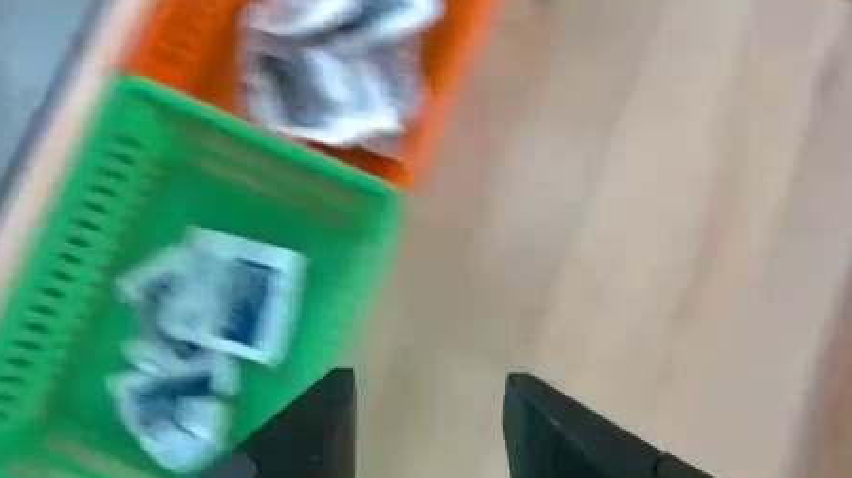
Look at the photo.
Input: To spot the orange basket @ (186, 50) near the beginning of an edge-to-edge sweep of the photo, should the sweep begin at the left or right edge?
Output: left
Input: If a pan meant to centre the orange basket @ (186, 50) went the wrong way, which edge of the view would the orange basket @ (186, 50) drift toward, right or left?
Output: left
